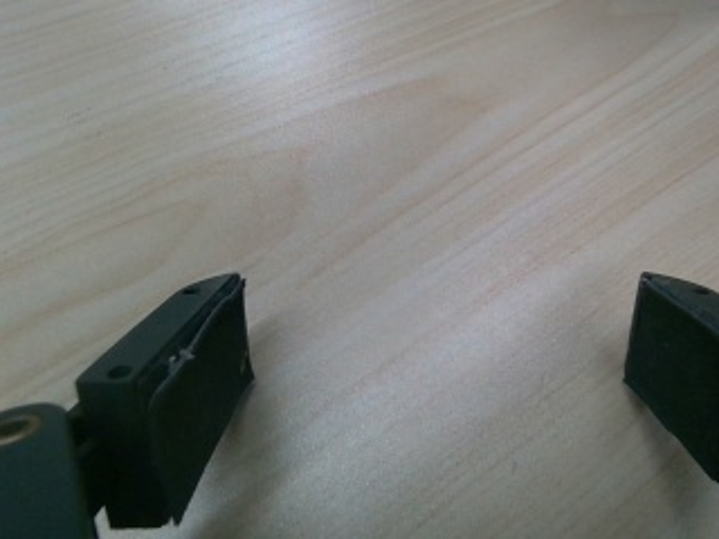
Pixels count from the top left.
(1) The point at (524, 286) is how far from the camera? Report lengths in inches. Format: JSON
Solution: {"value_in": 4.6}
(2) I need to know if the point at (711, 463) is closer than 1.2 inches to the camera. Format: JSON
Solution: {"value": false}
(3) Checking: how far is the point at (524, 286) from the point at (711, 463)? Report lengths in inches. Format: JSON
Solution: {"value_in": 2.2}
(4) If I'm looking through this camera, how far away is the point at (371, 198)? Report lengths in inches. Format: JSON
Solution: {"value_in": 5.1}
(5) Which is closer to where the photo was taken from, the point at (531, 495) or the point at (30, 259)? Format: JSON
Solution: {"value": "point at (531, 495)"}
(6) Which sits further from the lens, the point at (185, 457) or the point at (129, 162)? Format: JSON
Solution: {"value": "point at (129, 162)"}
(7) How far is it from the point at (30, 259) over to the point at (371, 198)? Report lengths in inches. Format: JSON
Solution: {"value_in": 3.4}
